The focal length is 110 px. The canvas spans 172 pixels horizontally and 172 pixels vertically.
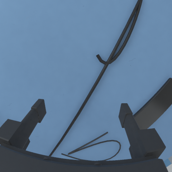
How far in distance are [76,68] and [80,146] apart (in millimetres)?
195

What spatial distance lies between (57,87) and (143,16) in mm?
218

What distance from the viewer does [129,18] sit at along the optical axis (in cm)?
15.7

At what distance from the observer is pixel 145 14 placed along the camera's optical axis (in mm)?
158

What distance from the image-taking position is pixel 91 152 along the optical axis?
262 millimetres

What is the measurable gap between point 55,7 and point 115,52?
134 mm

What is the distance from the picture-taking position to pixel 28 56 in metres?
0.169

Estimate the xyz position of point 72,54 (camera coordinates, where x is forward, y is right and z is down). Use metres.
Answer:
(0.176, -0.023, -0.053)

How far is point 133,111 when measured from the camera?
0.228 meters

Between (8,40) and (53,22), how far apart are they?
91 mm

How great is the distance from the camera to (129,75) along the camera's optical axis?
7.77 inches

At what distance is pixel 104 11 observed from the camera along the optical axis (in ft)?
0.508

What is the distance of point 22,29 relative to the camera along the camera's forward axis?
0.151m

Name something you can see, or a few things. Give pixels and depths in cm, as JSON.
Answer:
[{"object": "phone", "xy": [157, 105], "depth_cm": 22.0}]

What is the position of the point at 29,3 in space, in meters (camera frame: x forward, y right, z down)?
(0.136, -0.103, -0.146)
